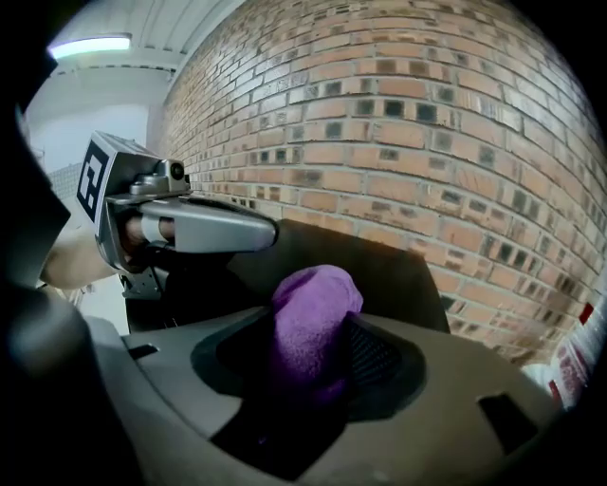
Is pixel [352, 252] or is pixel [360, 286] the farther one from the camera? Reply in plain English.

It's pixel [352, 252].

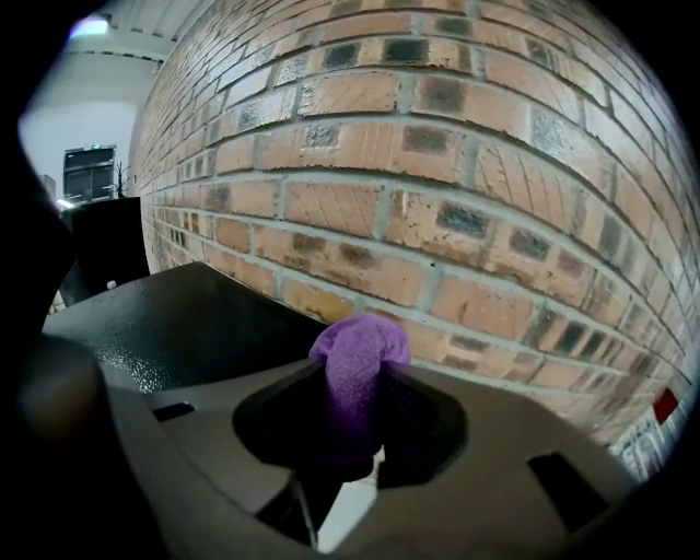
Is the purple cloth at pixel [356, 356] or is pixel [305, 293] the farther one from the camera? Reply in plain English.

It's pixel [305, 293].

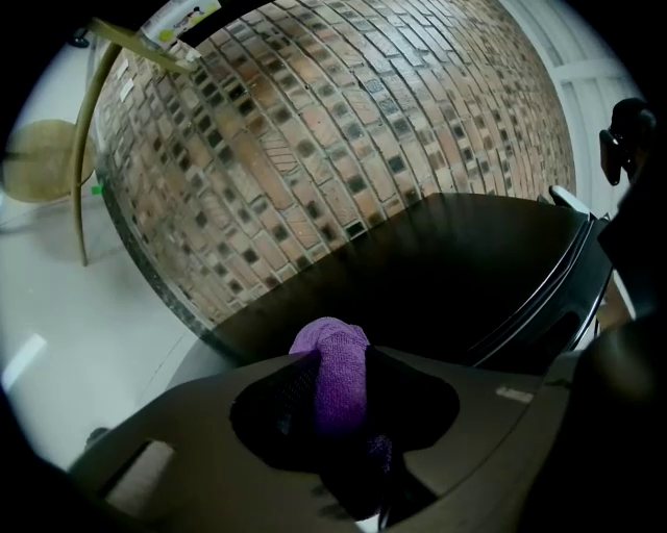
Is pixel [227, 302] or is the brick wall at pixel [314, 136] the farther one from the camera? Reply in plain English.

It's pixel [227, 302].

